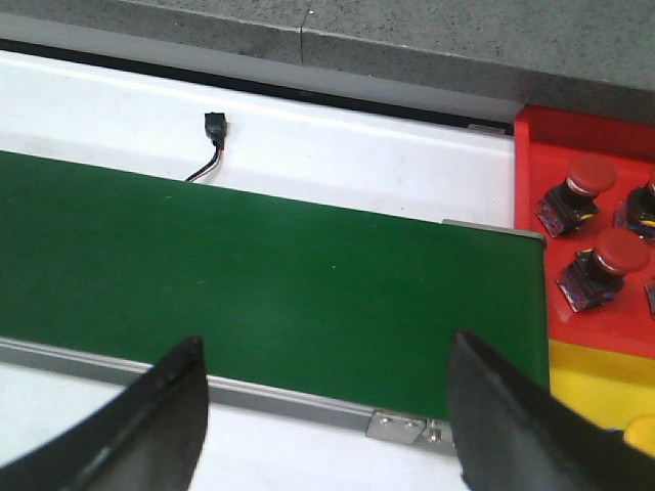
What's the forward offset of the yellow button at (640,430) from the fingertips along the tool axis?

It's 5.8 inches.

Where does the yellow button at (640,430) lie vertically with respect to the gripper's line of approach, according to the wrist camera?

5.7 inches down relative to the gripper axis.

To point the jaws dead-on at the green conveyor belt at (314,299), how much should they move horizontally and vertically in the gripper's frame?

The sideways and vertical offset from the gripper's axis to the green conveyor belt at (314,299) is 0.4 inches to the left and 3.8 inches down.

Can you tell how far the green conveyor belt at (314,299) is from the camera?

Roughly 13.8 inches.

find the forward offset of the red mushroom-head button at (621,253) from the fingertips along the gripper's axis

9.5 inches forward.

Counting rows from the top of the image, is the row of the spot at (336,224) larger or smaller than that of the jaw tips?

The row number is smaller for the spot at (336,224).

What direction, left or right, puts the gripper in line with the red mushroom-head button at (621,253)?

The red mushroom-head button at (621,253)? right.

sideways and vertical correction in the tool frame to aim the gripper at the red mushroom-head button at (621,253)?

The gripper should go 8.2 inches to the right and 2.8 inches down.

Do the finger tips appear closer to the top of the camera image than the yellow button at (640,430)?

Yes.

